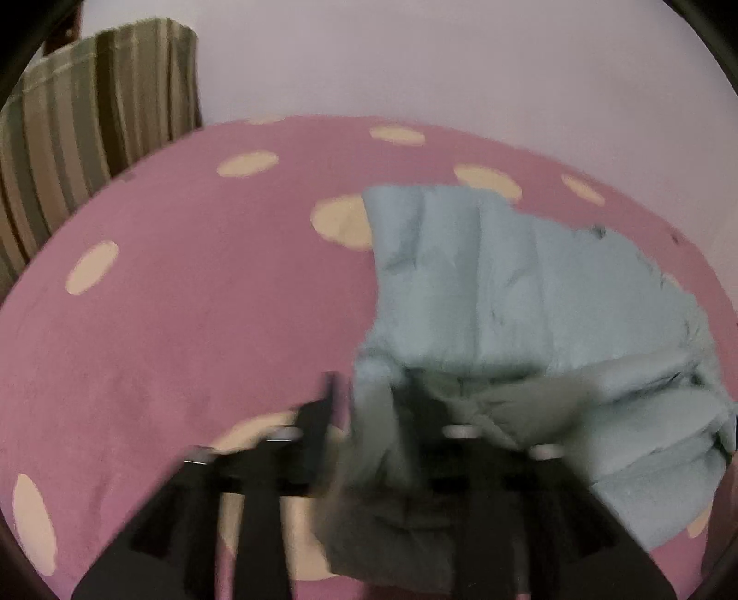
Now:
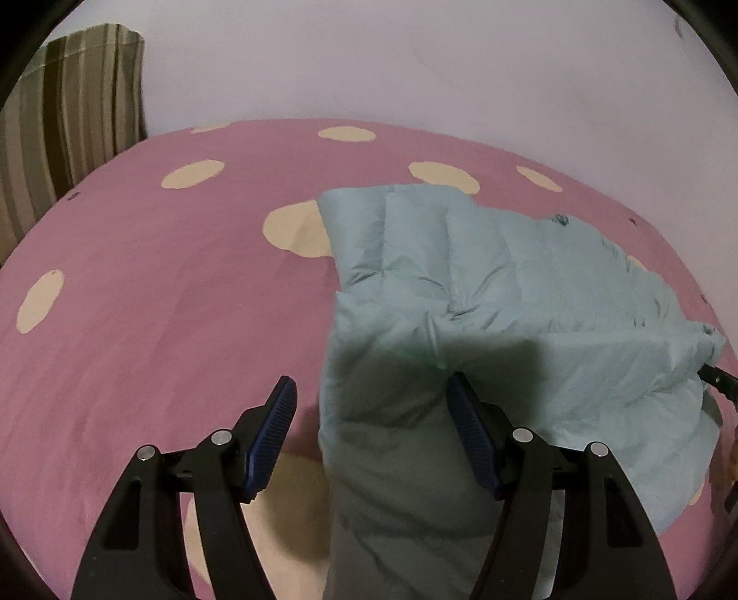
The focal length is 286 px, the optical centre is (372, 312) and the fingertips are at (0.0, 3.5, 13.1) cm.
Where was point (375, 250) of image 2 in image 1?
[411, 244]
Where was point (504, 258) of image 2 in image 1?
[534, 264]
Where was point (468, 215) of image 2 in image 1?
[505, 220]
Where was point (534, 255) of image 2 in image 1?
[565, 264]
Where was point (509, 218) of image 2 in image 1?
[546, 225]
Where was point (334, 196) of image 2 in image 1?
[378, 193]
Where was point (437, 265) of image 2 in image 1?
[468, 260]
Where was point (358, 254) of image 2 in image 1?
[395, 245]
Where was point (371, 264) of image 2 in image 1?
[406, 255]
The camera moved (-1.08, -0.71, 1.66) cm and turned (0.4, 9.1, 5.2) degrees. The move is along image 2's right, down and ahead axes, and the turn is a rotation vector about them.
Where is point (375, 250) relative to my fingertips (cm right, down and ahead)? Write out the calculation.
Match in image 1: (411, 244)
Lens distortion: small
With the camera's turn undone = (411, 244) rotated by (-0.4, -9.1, -5.2) degrees = (359, 245)
Shift in x = 359 - 375 = -16 px
Pixels from centre = 359 - 372 = -13 px
Depth = (focal length * move right - pixels from centre * move ahead) / shift = (286 * (-1.08) - (-13) * 1.66) / (-16) = (-308.88 - (-21.58)) / (-16) = -287.3 / (-16) = 18.0 cm
Right of the camera = (x - centre x) * depth / focal length = (375 - 372) * 18.0 / 286 = 0.2 cm
Down from the camera = (y - centre y) * depth / focal length = (250 - 312) * 18.0 / 286 = -3.9 cm
Offset = (right, down, depth) - fingertips = (0.2, -3.9, 18.0) - (0.0, 3.5, 13.1) = (0.2, -7.4, 4.9) cm
If I closed now, would that point be between the fingertips? no
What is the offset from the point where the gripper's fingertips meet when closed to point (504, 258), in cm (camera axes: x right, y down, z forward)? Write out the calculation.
Match in image 1: (534, 264)
Lens distortion: too large to triangulate
Depth ≈ 21.3 cm
Right of the camera ≈ 10.8 cm
Down from the camera ≈ -4.4 cm
Offset = (right, down, depth) - fingertips = (10.8, -4.4, 21.3) - (0.0, 3.5, 13.1) = (10.8, -7.9, 8.2) cm
If I closed now, would that point be between the fingertips? no
